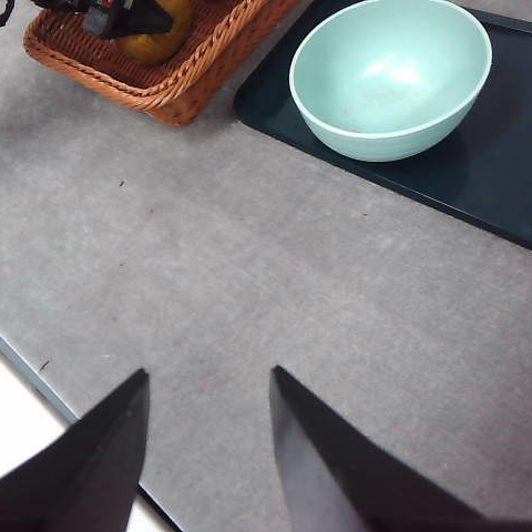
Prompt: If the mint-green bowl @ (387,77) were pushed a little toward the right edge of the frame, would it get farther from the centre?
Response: Yes.

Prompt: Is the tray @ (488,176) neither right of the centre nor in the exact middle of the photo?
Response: No.

